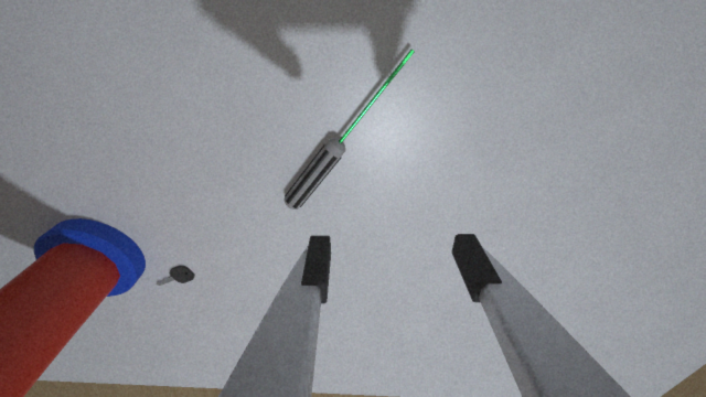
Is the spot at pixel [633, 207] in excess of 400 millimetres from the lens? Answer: no
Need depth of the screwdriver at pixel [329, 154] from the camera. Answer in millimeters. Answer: The screwdriver at pixel [329, 154] sits about 235 millimetres away.
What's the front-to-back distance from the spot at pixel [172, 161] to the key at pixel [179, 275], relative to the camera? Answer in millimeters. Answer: The key at pixel [179, 275] sits 67 millimetres further back.
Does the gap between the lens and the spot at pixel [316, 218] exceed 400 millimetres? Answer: no
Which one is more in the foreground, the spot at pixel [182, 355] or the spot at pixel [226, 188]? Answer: It's the spot at pixel [226, 188].
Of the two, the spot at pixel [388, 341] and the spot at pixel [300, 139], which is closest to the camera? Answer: The spot at pixel [300, 139].
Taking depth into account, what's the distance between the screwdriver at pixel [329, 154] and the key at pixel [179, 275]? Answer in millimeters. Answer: Best guess: 223 millimetres.
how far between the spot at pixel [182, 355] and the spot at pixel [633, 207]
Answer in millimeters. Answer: I get 561 millimetres.
